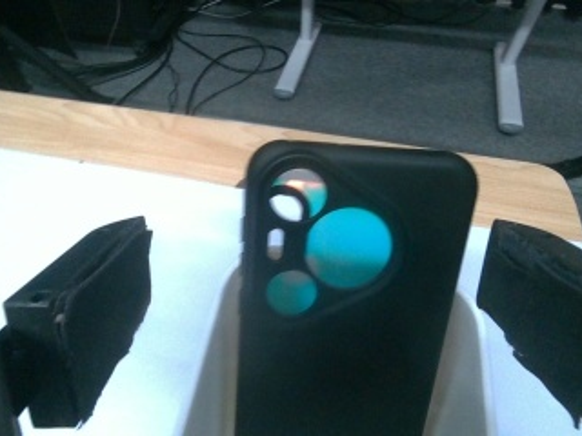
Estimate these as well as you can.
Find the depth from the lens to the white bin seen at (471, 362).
14.4cm
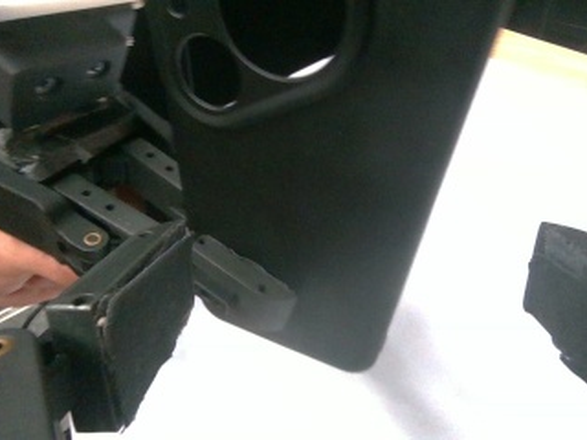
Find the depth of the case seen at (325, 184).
11.0cm
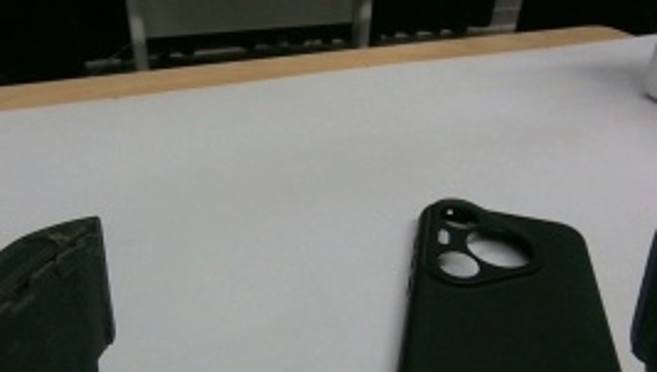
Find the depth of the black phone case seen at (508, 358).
18.5cm
